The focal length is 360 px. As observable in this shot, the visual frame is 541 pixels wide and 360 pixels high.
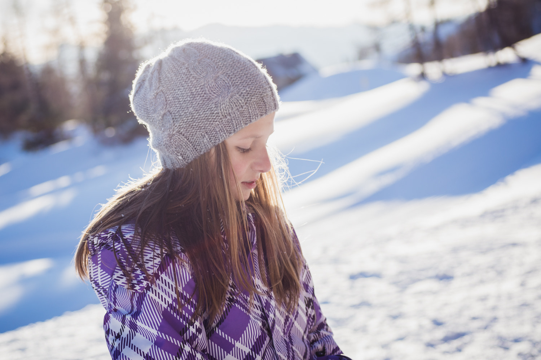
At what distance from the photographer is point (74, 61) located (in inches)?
976

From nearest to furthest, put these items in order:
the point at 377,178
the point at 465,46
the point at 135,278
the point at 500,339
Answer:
the point at 135,278 < the point at 500,339 < the point at 377,178 < the point at 465,46

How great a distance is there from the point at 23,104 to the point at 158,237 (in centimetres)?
2530

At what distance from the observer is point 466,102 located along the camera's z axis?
8.99 meters

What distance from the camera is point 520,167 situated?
5246 mm

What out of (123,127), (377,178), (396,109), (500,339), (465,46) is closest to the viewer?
(500,339)

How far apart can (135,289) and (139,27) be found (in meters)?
19.6

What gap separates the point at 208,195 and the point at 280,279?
0.46 metres

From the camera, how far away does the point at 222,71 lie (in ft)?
4.25

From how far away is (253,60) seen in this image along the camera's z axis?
1.40 metres

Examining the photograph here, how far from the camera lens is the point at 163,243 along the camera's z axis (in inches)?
47.3

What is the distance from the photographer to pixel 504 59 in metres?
12.7

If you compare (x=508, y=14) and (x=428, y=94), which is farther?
(x=508, y=14)

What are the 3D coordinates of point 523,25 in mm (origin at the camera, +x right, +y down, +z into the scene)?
(14121, -8613, 19969)

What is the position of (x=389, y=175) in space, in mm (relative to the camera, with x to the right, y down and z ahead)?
(1990, -69, 5980)

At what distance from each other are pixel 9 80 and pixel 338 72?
19.6m

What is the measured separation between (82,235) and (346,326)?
196 cm

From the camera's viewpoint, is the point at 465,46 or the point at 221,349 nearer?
the point at 221,349

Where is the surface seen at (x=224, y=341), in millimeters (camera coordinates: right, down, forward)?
(-158, 557, 1237)

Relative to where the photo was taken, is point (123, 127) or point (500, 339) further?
point (123, 127)

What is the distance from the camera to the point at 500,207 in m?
4.04

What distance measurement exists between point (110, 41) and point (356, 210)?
608 inches

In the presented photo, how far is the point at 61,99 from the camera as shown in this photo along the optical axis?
24281 mm
